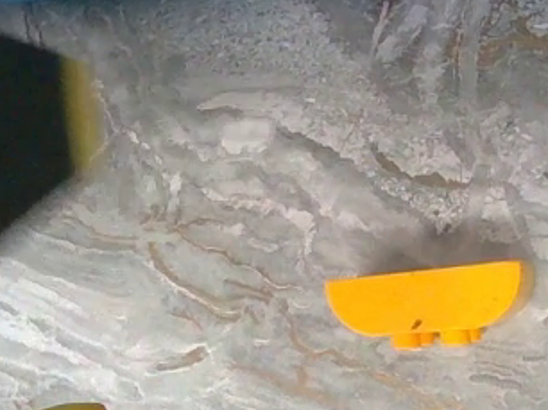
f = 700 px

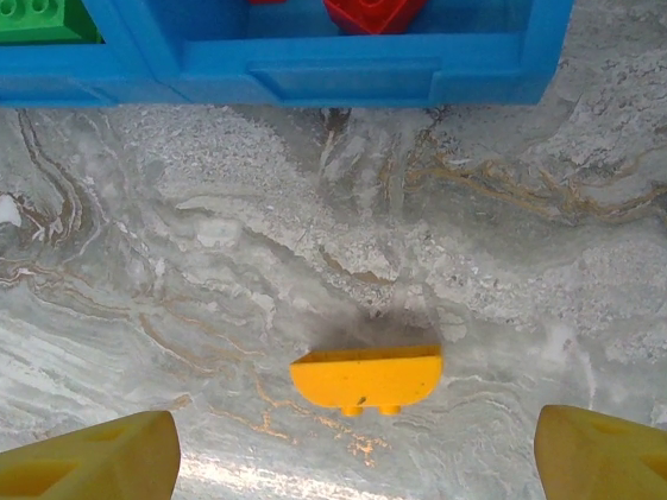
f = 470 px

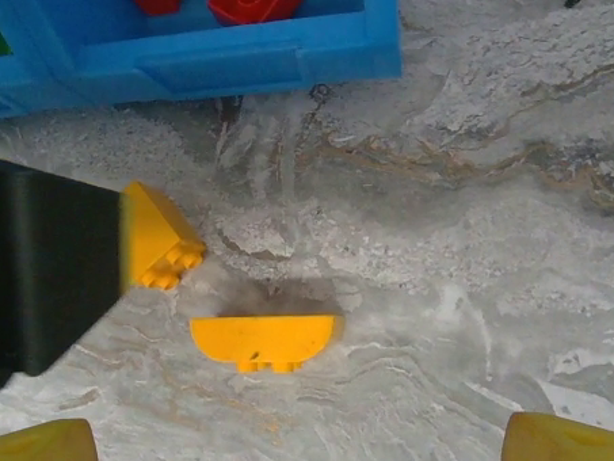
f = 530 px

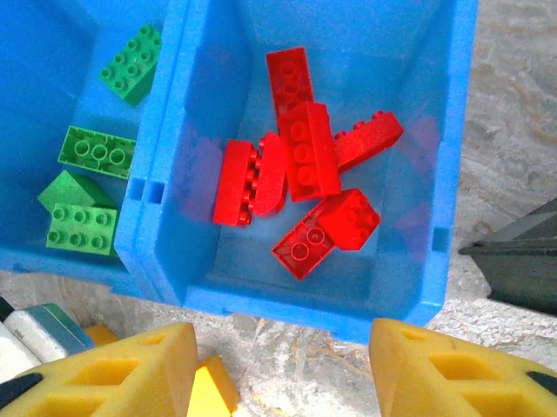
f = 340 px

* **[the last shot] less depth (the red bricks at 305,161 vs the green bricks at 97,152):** The red bricks
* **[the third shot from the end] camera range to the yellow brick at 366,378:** 0.187 metres
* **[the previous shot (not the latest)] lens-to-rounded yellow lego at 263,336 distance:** 0.220 metres
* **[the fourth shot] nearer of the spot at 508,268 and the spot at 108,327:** The spot at 508,268
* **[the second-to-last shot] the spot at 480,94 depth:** 0.251 metres
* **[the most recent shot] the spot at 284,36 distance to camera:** 0.276 metres
